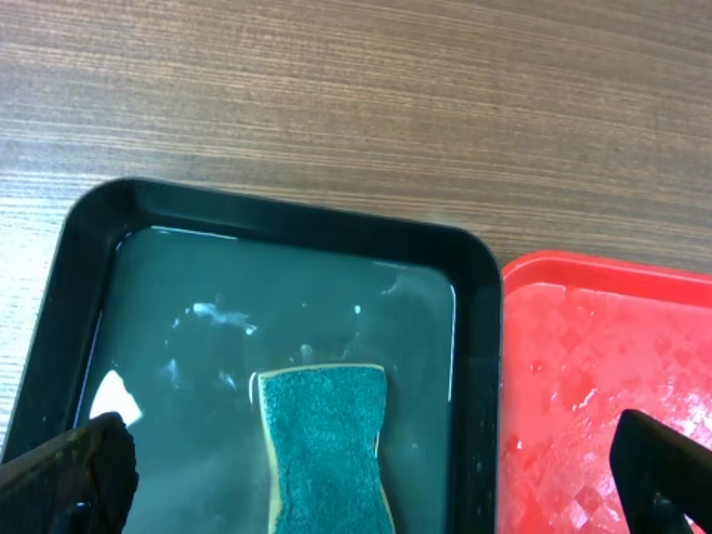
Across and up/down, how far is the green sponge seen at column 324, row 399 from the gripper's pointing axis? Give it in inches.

Left by 0.8 inches, down by 2.6 inches.

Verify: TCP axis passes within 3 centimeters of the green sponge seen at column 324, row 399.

No.

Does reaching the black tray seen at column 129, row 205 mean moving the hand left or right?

Left.

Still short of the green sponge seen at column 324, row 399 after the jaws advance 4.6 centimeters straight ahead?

Yes.

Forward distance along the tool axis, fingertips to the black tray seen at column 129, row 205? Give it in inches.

5.2 inches.

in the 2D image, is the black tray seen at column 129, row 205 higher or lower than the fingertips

Higher.

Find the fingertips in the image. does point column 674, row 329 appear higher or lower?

Higher.

